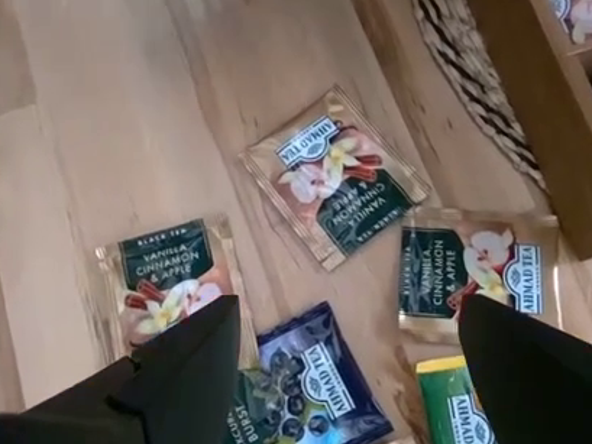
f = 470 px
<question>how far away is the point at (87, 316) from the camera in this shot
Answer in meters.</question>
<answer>Approx. 0.229 m.</answer>
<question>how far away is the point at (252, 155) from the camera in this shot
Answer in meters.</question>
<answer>Approx. 0.244 m.</answer>
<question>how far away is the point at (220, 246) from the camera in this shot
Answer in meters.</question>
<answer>Approx. 0.232 m.</answer>
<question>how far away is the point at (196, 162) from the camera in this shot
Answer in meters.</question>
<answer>Approx. 0.245 m.</answer>
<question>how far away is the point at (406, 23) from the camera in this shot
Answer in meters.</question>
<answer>Approx. 0.258 m.</answer>
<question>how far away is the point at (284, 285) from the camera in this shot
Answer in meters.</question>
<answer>Approx. 0.226 m.</answer>
